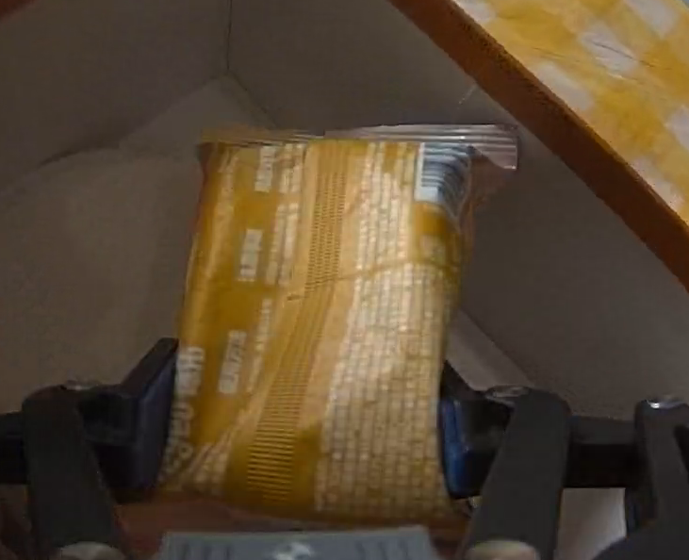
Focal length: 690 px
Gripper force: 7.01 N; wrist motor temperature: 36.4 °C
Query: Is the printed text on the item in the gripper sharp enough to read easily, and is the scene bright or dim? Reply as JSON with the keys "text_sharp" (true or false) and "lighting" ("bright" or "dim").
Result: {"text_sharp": false, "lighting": "dim"}
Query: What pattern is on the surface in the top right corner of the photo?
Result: It has a yellow and white checked pattern.
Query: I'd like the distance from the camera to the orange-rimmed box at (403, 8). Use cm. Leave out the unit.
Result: 16.1
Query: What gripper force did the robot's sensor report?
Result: The reported gripper force was 7.01 N.
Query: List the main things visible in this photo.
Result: Packet, gripper, box, checked surface
